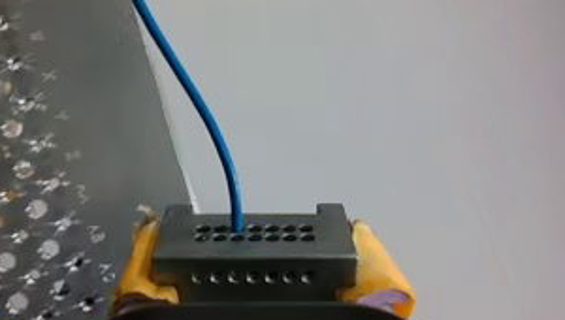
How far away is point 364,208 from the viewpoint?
1.117ft

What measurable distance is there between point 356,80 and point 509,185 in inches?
4.79

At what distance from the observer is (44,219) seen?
0.26 m

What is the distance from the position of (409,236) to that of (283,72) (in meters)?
0.12

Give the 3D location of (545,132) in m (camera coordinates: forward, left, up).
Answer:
(0.382, -0.170, 0.018)

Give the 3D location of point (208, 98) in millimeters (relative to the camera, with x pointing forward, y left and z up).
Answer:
(314, 41, 34)

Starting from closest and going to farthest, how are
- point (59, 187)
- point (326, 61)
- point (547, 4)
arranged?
point (59, 187), point (326, 61), point (547, 4)

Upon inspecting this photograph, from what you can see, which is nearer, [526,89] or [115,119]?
[115,119]

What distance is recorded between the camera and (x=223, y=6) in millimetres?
320

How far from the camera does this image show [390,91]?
1.149ft

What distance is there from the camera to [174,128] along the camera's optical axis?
30.2 centimetres

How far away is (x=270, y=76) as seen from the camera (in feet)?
1.07

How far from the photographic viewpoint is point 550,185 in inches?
15.00

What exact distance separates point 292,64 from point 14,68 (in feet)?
0.49

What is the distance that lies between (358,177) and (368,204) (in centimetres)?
1.7

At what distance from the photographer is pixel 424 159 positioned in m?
0.35

